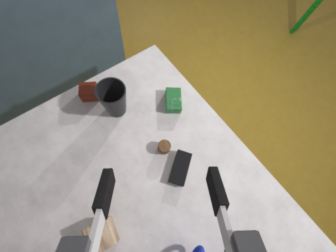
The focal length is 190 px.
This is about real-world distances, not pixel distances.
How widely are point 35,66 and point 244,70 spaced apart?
1439 millimetres

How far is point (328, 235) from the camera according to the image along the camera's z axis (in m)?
1.169

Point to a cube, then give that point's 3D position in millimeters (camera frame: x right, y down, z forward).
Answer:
(107,234), at (-111, 199, 347)

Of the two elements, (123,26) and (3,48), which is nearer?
(3,48)

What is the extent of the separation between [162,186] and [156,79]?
0.287 meters

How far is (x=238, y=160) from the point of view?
1.546ft

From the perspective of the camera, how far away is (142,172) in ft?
1.442

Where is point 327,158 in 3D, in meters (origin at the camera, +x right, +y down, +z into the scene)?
(1.132, 0.229, 1.352)

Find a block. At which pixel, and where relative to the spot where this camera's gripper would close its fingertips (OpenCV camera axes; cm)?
(180, 168), offset (3.3, 6.2, 29.6)

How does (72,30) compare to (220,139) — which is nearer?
(220,139)

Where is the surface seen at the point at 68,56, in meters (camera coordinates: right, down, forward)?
(-0.369, -0.257, 0.702)

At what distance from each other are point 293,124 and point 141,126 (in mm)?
1378

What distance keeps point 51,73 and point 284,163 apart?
144.5 cm

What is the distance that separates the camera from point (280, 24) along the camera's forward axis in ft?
5.902

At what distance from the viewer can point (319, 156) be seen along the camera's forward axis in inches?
53.25

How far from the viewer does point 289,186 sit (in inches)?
49.43

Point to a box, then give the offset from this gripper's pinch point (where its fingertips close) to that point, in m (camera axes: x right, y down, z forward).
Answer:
(173, 100), offset (0.019, -0.099, 0.348)

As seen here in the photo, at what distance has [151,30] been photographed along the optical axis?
1624mm

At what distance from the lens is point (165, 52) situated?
5.093 feet

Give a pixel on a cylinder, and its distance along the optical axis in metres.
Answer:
(164, 147), 0.436 metres

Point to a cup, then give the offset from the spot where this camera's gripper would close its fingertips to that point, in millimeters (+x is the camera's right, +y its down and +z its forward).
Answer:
[112,94], offset (-131, -110, 328)
